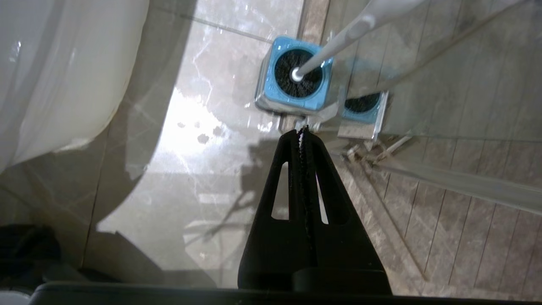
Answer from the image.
Quick one: depth of the surface at 147,192? Reply in plain English. Answer: 0.560 m.
If you stretched a string from the surface at 123,153 straight to the surface at 208,28, how long would it be? Reply in plain English. Answer: I'd say 0.307 m.
what depth is the surface at 416,225 at
Reply in plain English. Answer: I'd say 0.662 m.
between the surface at 322,115 and the surface at 208,28 which is further from camera
Reply in plain English. Answer: The surface at 208,28 is further.
